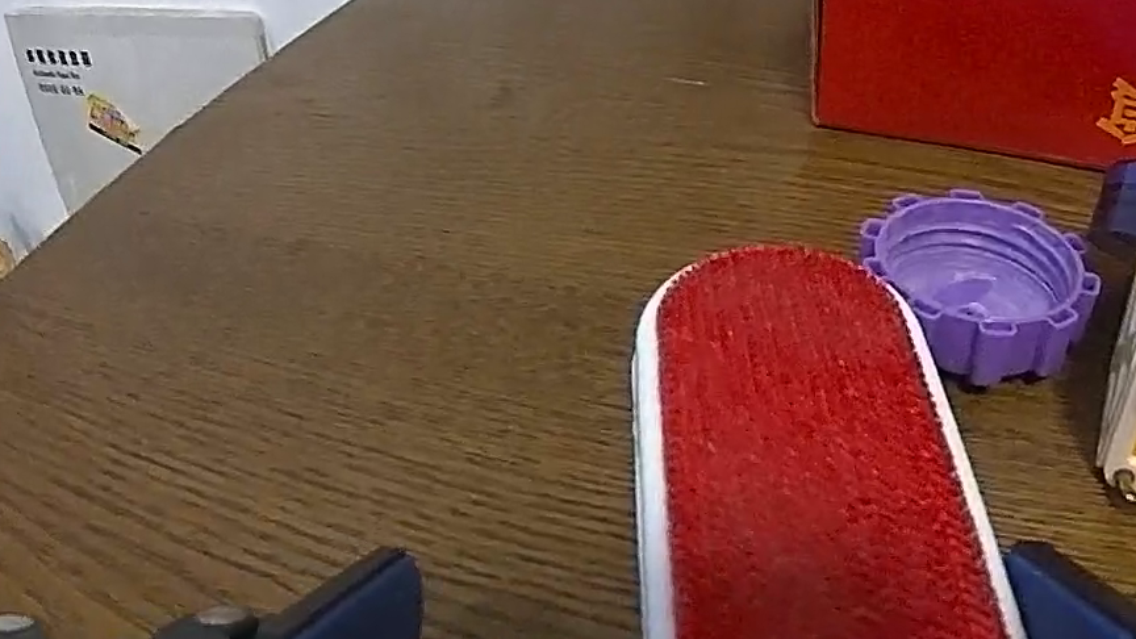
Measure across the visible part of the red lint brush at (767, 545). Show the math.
Physical size ≈ 5.1 cm
Endpoints: (638, 553), (992, 532)
Size in the image = √((992 − 638)² + (553 − 532)²) = 355 px
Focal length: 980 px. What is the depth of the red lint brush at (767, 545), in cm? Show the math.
Depth = focal length × physical size / size in the image = 980 × 5.1 / 355 = 14.1 cm
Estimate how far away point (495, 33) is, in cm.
35.2
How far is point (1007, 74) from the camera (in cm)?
26.2
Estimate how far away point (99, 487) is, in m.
0.179
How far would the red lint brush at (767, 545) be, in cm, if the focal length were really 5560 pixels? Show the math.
Depth = focal length × physical size / size in the image = 5560 × 5.1 / 355 = 79.9 cm
